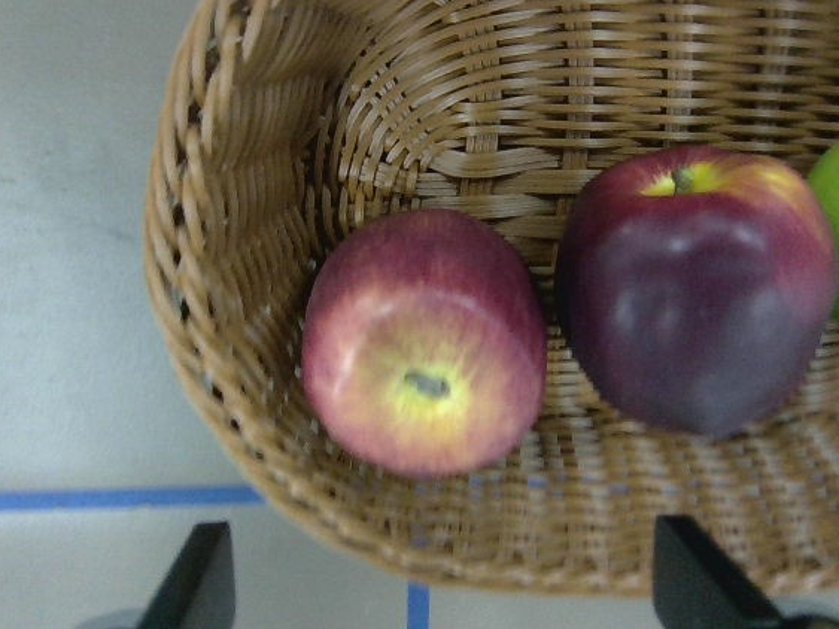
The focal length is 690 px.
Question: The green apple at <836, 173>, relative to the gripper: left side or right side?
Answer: right

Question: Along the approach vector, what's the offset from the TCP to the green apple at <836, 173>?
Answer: 0.070 meters

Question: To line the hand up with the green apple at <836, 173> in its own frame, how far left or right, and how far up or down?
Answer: 0.131 meters right; 0.086 meters up

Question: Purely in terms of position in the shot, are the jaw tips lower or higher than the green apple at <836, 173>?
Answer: lower

